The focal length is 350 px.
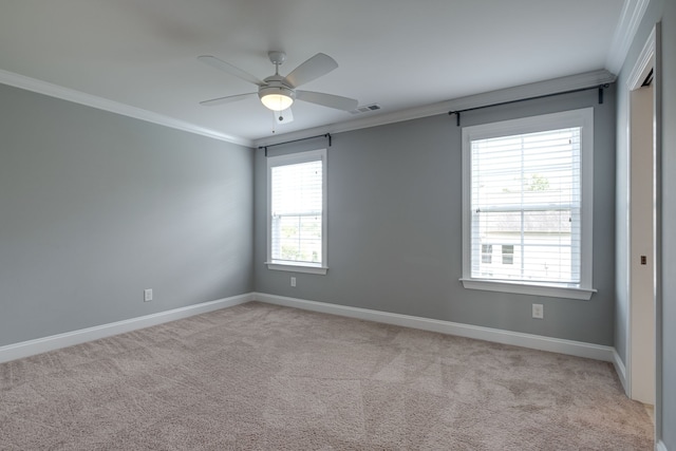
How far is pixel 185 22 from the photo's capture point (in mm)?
2268

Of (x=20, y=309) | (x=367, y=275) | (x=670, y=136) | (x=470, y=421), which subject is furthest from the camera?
(x=367, y=275)

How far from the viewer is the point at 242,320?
4.30 m

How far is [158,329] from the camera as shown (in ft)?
13.0

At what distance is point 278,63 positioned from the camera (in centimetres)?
273

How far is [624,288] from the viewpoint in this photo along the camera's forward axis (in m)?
2.57

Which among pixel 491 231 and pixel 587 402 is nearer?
pixel 587 402

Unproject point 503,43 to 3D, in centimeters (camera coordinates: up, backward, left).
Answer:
(134, -254, -122)

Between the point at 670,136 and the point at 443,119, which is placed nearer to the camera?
the point at 670,136

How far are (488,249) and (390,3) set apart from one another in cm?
247

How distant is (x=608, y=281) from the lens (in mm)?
2982

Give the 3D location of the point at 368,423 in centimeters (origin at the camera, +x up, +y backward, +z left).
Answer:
(-118, -207, -18)

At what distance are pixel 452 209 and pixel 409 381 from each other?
6.13 ft

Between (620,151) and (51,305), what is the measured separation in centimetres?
521

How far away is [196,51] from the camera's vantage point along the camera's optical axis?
262 cm

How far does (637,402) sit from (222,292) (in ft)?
14.9

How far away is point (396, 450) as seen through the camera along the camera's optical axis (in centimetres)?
182

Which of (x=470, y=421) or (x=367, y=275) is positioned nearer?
(x=470, y=421)

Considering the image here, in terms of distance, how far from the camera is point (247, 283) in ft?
17.6

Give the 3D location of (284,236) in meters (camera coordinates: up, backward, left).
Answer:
(-0.16, -5.18, 0.80)

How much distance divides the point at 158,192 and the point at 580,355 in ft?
15.6

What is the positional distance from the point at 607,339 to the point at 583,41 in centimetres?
243

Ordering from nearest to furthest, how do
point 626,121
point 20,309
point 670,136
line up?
point 670,136 < point 626,121 < point 20,309
